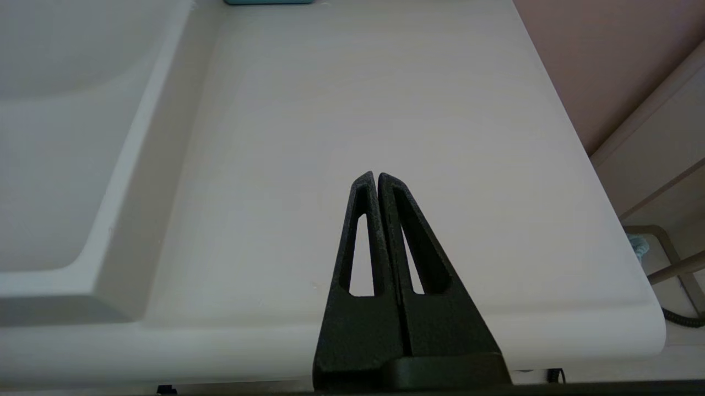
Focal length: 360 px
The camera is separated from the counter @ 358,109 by 0.360 metres.
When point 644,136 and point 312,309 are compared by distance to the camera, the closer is point 312,309.
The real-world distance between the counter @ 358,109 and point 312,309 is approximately 0.204 metres.
